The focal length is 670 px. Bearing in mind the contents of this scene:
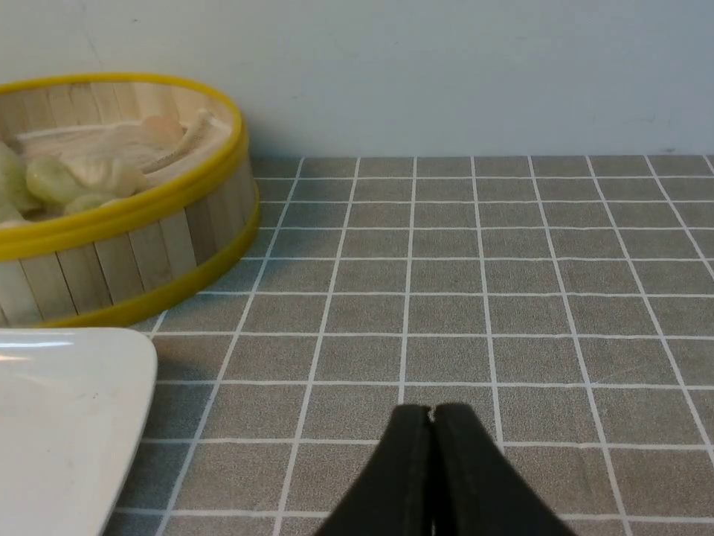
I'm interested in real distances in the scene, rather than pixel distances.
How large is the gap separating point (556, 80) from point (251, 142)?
10.20 inches

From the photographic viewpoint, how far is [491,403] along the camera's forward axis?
1.083ft

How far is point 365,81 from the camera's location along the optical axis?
54.8 cm

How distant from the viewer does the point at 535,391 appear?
0.335m

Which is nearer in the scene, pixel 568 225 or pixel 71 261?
pixel 71 261

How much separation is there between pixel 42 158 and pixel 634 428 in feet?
1.285

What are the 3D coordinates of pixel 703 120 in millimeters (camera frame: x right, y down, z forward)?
(283, -120, 536)

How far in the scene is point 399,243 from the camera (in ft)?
1.519

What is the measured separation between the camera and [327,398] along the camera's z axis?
341 millimetres

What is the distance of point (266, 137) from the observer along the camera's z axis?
586 mm

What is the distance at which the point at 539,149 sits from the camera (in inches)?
22.26

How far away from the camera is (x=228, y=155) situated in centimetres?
43.0

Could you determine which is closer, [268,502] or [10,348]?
[268,502]

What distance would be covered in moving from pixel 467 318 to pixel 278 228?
0.166 meters

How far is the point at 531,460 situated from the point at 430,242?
19.5 cm

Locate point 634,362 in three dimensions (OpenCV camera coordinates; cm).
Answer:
(14.7, 5.0, 34.8)

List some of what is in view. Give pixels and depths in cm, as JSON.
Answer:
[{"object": "plate", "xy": [33, 417], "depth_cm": 33.6}, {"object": "basket", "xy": [106, 250], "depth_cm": 37.6}]

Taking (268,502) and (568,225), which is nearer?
(268,502)
